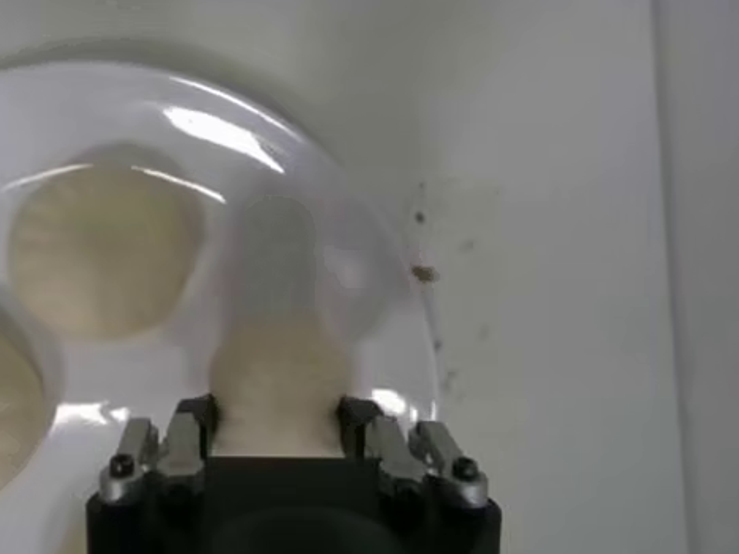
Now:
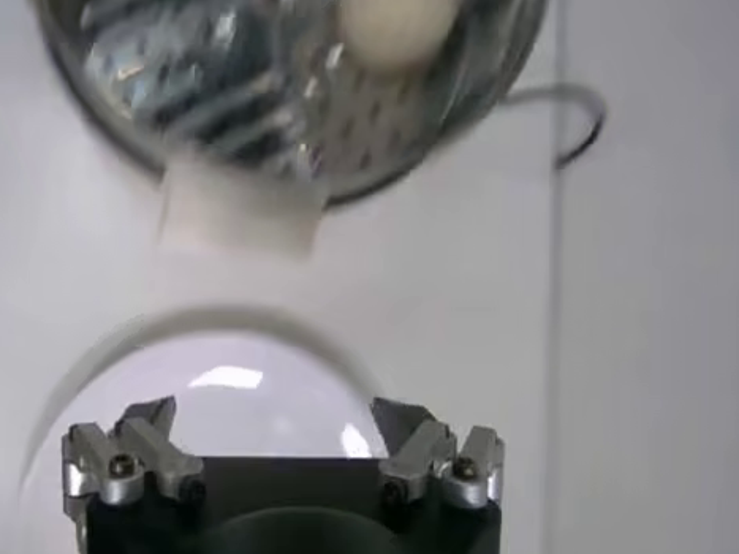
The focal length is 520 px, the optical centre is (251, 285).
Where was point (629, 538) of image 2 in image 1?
[727, 384]
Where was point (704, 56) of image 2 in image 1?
out of view
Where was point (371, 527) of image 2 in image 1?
on the gripper
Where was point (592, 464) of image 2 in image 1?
[665, 282]
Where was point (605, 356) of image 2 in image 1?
[674, 117]
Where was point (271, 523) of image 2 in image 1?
on the gripper
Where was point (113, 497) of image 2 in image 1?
on the gripper
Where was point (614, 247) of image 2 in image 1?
out of view
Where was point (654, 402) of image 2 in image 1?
out of view
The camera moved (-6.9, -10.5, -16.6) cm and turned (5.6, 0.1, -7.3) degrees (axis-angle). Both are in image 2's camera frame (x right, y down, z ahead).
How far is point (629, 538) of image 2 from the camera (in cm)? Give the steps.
Match in image 1: (727, 384)
Lens distortion: small
Corrected for the turn = (727, 384) rotated by (-5.6, -0.1, 7.3) degrees = (719, 500)
Shift in x = 719 - 629 = 90 px
Pixels from centre = 719 - 251 = 468 px
Depth = (focal length * move right - pixels from centre * move ahead) / shift = (520 * (-6.9) - 468 * (-16.6)) / 90 = (-3588 - (-7768.8)) / 90 = 4180.8 / 90 = 46.5 cm
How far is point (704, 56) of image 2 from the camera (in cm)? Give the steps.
Match in image 1: out of view, so can't triangulate
Depth by eye ≈ 53.3 cm
